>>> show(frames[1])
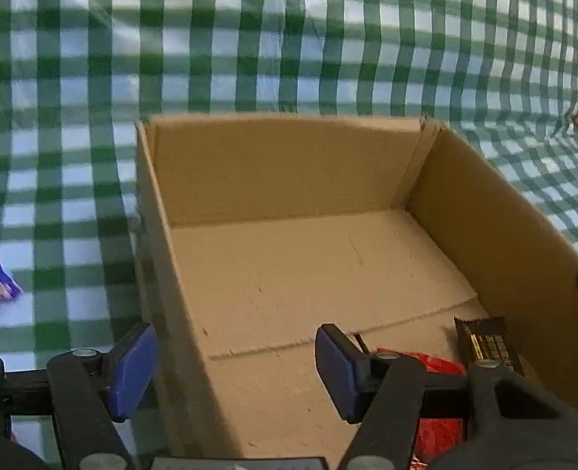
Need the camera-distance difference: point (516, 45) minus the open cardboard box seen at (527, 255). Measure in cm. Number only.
36.0
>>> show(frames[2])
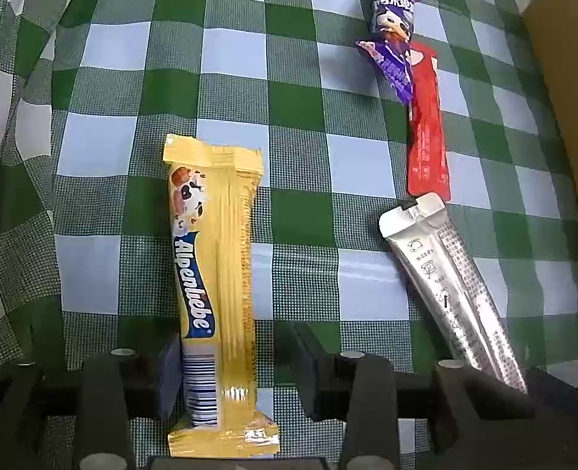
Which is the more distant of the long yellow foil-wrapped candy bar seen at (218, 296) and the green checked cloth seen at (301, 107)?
green checked cloth
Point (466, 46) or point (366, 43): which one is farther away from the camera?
point (466, 46)
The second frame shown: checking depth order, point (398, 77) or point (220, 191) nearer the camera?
point (220, 191)
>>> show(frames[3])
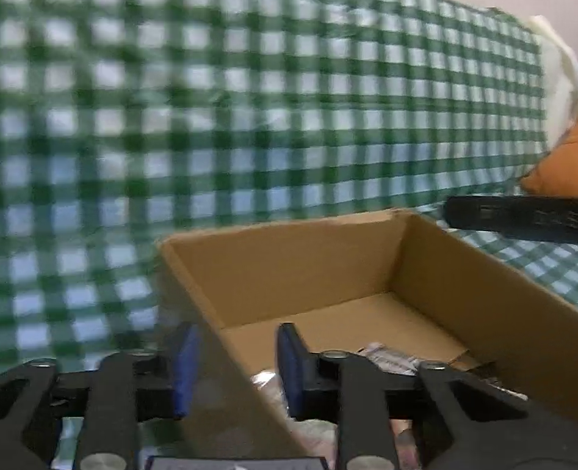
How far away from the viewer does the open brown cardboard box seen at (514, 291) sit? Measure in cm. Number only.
38.0
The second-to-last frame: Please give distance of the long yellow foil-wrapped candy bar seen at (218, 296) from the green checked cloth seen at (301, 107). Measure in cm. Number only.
11.1
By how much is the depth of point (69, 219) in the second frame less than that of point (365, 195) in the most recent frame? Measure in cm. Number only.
58.3
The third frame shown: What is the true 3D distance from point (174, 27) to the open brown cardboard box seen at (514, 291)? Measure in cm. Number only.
50.3
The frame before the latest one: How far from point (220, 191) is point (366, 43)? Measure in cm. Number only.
10.8
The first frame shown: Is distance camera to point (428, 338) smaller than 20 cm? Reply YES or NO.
NO
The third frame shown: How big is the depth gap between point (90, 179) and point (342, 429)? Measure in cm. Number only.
44.1
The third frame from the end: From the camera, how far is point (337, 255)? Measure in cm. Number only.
39.1
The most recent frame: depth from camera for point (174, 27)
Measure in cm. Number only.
53.3
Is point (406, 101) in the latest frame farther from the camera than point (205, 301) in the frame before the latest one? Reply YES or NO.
YES
